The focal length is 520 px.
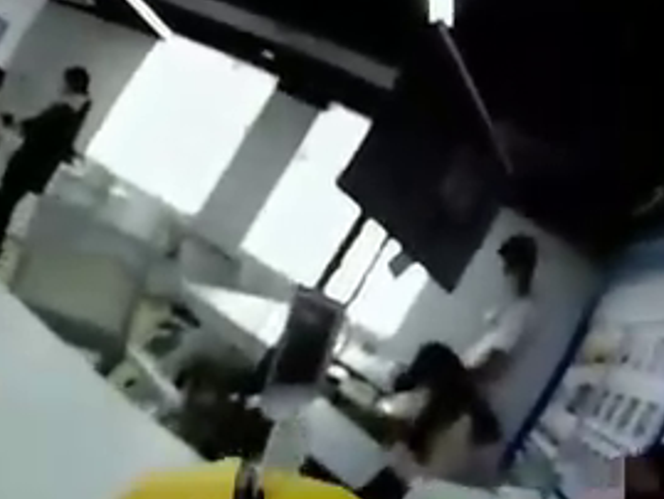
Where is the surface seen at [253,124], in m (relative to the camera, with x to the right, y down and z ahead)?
(-0.803, -1.288, 5.276)

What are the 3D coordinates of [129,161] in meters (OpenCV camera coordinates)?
(-2.172, -0.942, 5.300)

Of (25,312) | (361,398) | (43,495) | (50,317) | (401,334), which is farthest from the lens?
(401,334)

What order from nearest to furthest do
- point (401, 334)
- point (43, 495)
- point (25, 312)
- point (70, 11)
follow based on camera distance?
point (43, 495) < point (25, 312) < point (401, 334) < point (70, 11)

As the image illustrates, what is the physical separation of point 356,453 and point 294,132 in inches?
178.34

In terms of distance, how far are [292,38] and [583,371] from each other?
362.0cm

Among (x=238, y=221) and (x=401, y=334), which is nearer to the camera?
(x=401, y=334)

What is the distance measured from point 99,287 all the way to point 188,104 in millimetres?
4271

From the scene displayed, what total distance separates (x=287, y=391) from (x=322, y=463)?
0.694 ft

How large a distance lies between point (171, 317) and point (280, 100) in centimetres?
351.4

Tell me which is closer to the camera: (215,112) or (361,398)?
(361,398)

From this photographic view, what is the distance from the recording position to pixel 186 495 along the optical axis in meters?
0.092

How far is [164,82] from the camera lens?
5413 millimetres

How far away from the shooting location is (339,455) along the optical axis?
3.126 ft

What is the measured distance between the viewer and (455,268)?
4.128 ft

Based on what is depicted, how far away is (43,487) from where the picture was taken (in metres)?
0.496

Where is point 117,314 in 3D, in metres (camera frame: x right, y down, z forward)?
(-0.670, 0.214, 1.546)

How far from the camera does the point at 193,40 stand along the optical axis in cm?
548.2

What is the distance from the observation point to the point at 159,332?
2313 mm

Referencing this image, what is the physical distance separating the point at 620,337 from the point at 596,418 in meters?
0.709

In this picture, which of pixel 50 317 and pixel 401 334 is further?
pixel 401 334

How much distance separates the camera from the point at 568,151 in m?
3.796

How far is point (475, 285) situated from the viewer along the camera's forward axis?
450.7 centimetres
